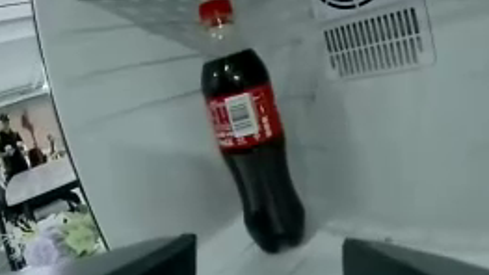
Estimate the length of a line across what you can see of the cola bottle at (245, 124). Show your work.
Real span ≈ 5.7 cm
Endpoints: (214, 134), (278, 115)
Span in the image = √((278 - 214)² + (134 - 115)²) = 67 px
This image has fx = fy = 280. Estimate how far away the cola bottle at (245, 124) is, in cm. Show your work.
Depth = focal length × real span / span in the image = 280 × 5.7 / 67 = 23.8 cm
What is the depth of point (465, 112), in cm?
20.7
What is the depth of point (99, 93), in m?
0.227
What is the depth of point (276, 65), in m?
0.317
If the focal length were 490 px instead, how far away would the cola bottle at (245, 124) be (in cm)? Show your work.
Depth = focal length × real span / span in the image = 490 × 5.7 / 67 = 41.7 cm
